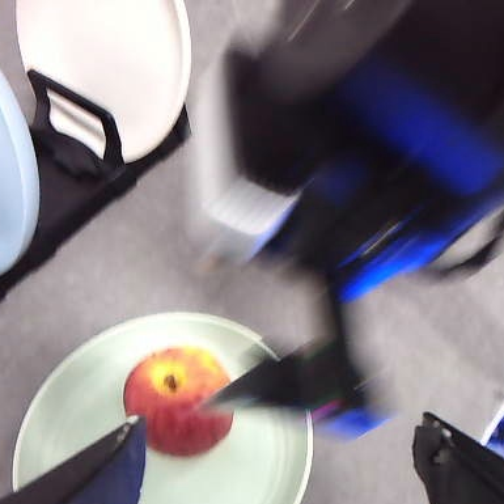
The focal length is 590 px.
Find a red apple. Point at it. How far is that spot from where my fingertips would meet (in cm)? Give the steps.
Where the fingertips would meet: at (281, 435), depth ≈ 13.3 cm
Red apple: at (165, 386), depth ≈ 37.5 cm
Ahead = object depth - fingertip depth = 37.5 - 13.3 = 24.2 cm
Right of the fingertips ≈ -7.3 cm
Down from the fingertips ≈ 1.8 cm
Total distance = √(ahead² + right² + down²) = √(24.2² + (-7.3)² + 1.8²) = 25.3 cm
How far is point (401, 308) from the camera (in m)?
0.480
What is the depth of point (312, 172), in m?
0.193
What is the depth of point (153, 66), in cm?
50.7
